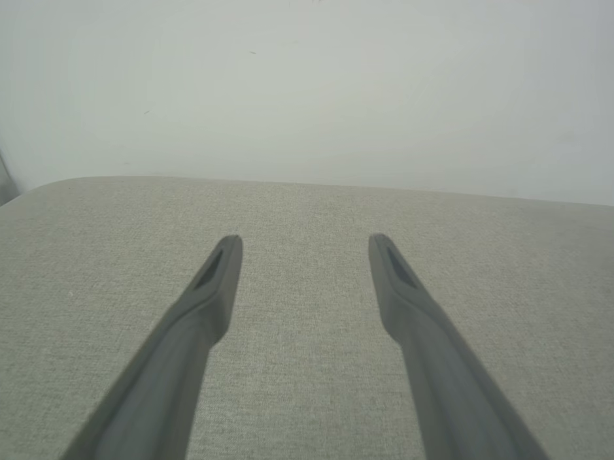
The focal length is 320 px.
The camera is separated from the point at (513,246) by thirty-six centimetres.
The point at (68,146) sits sixty-eight centimetres from the camera.
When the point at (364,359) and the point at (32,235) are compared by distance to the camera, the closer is the point at (364,359).
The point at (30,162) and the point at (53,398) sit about seventy-three centimetres from each other.
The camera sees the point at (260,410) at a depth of twenty centimetres.
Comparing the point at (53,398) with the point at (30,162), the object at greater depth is the point at (30,162).
